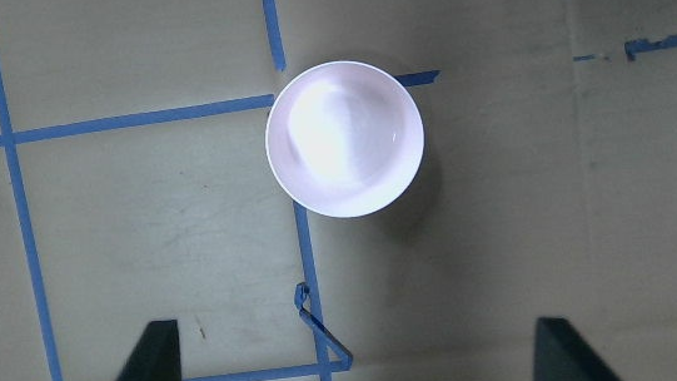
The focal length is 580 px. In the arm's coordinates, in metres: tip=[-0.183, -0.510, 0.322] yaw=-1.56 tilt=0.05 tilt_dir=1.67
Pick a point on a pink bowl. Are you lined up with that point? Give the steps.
Pink bowl: pixel (344, 138)
Where the gripper would land: (348, 143)
Error right in the picture: about -0.004 m
Error up in the picture: about 0.004 m
Picture right, in the arm's axes = (cos(yaw), sin(yaw)) = (cos(-1.56), sin(-1.56)) = (0.011, -1.000)
Picture up, in the arm's axes = (-sin(yaw), cos(yaw)) = (1.000, 0.011)
Move = error right * picture right + error up * picture up = -0.004 * (0.011, -1.000) + 0.004 * (1.000, 0.011) = (0.004, 0.004) m
New position = tip + move = (-0.183, -0.510) + (0.004, 0.004) = (-0.179, -0.506) m
Distance to move = sqrt(0.004^2 + 0.004^2) = 0.006 m
Lined up (within 0.02 m)? 0.006 < 0.02, so yes
